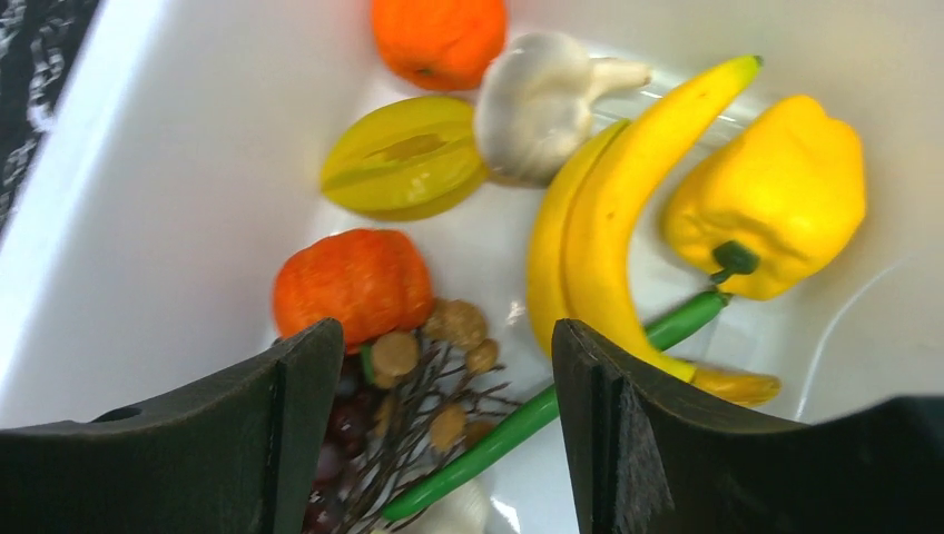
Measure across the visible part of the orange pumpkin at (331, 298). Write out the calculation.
Physical size ≈ 7.4 cm
Opposite edges: (275, 321), (425, 260)
Size in the image = √((425 − 275)² + (321 − 260)²) = 162 px
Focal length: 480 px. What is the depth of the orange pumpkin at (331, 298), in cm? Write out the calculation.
Distance from the camera = focal length × physical size ÷ size in the image = 480 × 7.4 ÷ 162 = 21.9 cm
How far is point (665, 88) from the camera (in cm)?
27.4
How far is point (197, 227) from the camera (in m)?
0.205
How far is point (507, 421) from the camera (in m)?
0.250
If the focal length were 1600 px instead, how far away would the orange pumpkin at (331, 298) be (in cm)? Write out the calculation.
Distance from the camera = focal length × physical size ÷ size in the image = 1600 × 7.4 ÷ 162 = 73.1 cm
